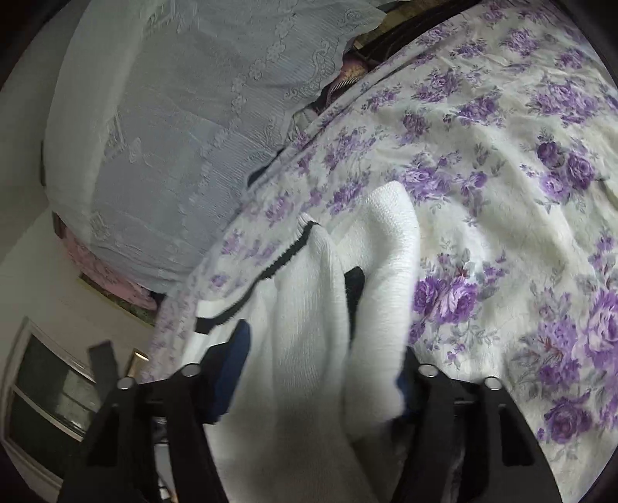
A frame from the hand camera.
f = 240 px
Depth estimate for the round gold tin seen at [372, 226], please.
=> I don't see a round gold tin.
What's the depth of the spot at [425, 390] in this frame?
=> 6.8 centimeters.
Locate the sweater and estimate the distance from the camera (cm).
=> [305, 310], 14.8 centimeters
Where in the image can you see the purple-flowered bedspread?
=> [502, 194]
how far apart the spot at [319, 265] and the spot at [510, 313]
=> 12.2 centimeters.
